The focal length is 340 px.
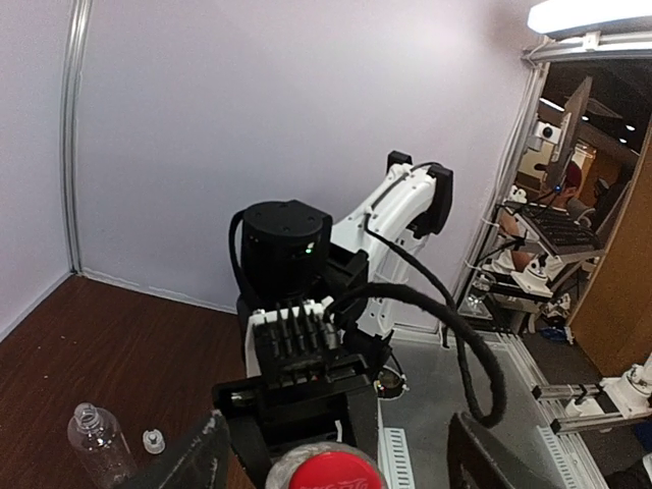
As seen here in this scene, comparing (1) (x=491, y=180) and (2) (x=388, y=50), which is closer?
(2) (x=388, y=50)

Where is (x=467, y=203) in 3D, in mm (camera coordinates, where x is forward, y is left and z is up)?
(721, -294, 114)

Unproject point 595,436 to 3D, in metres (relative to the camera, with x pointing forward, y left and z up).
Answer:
(0.581, -0.627, -0.438)

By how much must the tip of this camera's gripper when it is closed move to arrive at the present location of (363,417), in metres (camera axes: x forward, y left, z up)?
(0.085, -0.015, -0.038)

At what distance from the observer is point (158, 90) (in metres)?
0.607

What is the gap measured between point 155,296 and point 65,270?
299mm

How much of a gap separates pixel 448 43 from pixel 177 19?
0.558 meters

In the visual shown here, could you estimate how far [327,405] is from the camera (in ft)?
0.620

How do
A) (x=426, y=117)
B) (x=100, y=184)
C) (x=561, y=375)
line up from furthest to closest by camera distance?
(x=561, y=375)
(x=100, y=184)
(x=426, y=117)

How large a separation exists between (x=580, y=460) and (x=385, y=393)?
477 mm

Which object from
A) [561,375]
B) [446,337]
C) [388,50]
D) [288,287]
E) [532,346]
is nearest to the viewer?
[288,287]

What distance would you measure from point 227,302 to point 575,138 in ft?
2.844

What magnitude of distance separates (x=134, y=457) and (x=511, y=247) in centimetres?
87.7

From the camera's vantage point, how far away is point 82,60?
0.557 m

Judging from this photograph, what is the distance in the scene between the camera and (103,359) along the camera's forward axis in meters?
0.533

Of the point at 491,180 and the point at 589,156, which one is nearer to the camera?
the point at 491,180

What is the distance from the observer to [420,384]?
0.686m

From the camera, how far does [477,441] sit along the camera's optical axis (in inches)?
2.86

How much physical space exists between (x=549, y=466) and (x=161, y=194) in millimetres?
1020

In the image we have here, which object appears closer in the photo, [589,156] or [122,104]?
[122,104]

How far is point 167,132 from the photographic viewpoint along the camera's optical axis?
0.648m

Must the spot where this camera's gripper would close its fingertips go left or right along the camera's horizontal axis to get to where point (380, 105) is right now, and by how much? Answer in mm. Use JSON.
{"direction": "right", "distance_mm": 89}

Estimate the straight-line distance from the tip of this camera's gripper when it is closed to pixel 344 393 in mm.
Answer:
98

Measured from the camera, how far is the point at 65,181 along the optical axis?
0.656 metres

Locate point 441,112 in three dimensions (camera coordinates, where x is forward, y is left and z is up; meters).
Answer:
(0.639, -0.218, 0.291)

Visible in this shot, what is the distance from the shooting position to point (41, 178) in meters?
0.572

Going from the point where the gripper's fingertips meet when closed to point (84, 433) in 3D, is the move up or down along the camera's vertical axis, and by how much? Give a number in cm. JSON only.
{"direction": "down", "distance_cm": 14.2}
